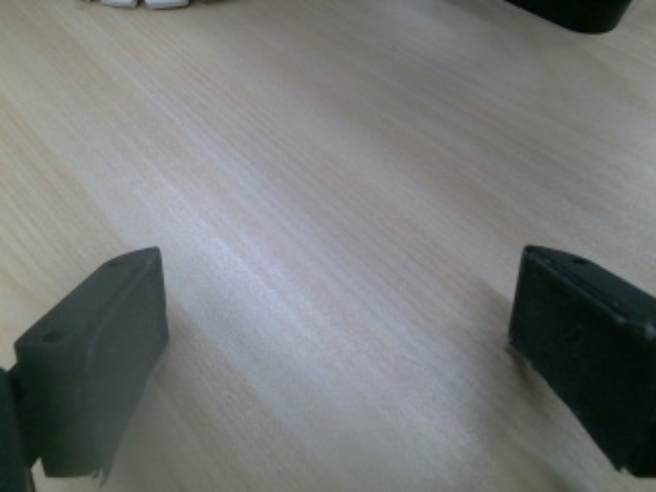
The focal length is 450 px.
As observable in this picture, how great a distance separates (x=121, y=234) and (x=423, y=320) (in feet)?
0.26

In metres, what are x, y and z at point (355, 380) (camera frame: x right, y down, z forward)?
(0.006, 0.030, 0.099)

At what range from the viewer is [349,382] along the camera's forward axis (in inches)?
3.88

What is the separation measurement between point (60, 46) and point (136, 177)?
68 mm

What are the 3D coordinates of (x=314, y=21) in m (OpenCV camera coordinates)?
(-0.005, -0.080, 0.158)

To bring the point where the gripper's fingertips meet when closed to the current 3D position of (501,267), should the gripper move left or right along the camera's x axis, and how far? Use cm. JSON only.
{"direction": "right", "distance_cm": 4.2}

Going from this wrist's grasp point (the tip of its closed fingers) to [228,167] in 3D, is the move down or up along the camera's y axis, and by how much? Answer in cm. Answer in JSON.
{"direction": "up", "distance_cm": 2.9}

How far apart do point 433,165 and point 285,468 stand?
3.43 inches

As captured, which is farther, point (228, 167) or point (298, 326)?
point (228, 167)

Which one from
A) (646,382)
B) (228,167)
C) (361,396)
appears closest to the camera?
(646,382)

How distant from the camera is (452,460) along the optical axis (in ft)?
0.30

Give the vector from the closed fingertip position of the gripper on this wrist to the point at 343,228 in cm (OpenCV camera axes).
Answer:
(0.3, -1.1, 0.4)

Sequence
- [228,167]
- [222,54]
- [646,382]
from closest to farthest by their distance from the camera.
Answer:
[646,382], [228,167], [222,54]

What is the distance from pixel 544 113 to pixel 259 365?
113 millimetres

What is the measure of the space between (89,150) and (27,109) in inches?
1.15

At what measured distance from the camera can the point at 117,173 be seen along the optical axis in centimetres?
12.3

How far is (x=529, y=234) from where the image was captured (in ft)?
0.39

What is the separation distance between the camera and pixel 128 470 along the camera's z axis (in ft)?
0.29

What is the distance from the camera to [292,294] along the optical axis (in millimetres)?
108

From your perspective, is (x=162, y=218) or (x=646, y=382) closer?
(x=646, y=382)

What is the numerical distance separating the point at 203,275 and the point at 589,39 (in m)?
0.15

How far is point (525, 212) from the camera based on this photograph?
0.12 m

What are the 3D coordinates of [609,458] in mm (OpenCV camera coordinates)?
(41, 31, 68)

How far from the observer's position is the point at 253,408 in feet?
0.31

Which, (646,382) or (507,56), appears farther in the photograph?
(507,56)

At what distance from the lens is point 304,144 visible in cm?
13.0

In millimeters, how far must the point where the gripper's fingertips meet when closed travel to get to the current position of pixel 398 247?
18
